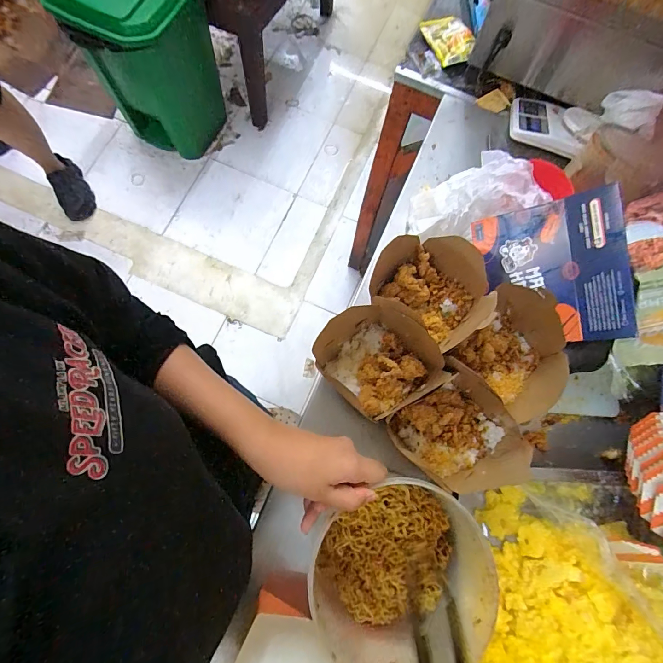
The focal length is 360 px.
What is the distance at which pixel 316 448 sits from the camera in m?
0.322

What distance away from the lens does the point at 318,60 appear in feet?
5.898

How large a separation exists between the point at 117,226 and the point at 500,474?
5.511 feet

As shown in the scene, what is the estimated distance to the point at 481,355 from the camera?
1.432ft

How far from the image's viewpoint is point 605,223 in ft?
1.369

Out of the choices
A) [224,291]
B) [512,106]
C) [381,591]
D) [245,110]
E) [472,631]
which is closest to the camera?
[472,631]

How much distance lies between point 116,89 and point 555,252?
1.621 meters

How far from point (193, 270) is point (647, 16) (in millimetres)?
1425

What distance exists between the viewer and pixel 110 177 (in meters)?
1.554

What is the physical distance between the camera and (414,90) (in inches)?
26.92

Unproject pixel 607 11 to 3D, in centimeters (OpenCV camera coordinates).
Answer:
(40.9, -47.3, 53.8)

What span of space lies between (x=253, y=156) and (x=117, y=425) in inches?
64.83

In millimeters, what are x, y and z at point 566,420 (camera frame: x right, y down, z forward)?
(318, 121, 493)

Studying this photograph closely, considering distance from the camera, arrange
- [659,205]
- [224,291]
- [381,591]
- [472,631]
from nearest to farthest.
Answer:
1. [472,631]
2. [381,591]
3. [659,205]
4. [224,291]

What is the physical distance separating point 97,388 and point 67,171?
1.748m

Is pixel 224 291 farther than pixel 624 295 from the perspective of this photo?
Yes

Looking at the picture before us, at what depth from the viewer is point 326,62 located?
1771mm

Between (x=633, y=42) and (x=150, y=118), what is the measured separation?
5.117ft

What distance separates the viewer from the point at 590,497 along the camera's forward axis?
452 mm

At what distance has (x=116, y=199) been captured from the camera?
155.8 centimetres

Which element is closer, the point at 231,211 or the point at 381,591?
the point at 381,591

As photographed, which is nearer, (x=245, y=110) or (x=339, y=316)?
(x=339, y=316)

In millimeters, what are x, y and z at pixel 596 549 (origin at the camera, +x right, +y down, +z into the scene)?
(307, 253, 420)
